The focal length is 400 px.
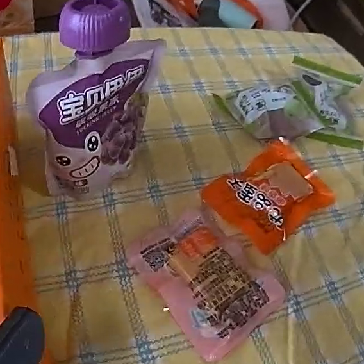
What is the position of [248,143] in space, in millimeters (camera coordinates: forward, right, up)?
(285, 49, 29)

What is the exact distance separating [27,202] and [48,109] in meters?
0.075

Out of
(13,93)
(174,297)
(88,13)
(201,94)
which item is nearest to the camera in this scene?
(88,13)

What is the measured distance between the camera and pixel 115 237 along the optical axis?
222 millimetres

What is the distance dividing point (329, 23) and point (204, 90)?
1.662 ft

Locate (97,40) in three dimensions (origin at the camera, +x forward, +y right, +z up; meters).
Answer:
(0.158, -0.036, 0.060)

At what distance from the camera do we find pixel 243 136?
288 millimetres

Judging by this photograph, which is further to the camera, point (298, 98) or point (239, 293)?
point (298, 98)

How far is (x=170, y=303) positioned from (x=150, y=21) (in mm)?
513

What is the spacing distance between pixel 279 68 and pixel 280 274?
210mm

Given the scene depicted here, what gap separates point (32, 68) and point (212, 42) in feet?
0.553

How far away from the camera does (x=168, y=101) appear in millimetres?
300

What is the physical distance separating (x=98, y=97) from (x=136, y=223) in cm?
7.9

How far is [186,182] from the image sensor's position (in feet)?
0.836

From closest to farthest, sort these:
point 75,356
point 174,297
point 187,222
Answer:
1. point 75,356
2. point 174,297
3. point 187,222

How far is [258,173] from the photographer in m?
0.262

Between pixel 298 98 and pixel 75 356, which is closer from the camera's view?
pixel 75 356

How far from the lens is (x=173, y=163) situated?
26.2 cm

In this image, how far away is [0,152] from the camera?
0.158 meters

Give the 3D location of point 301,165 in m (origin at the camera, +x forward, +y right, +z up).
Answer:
(0.271, 0.084, 0.012)

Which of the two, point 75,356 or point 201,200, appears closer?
point 75,356

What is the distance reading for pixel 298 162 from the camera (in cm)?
27.2

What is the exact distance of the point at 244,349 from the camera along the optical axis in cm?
19.3
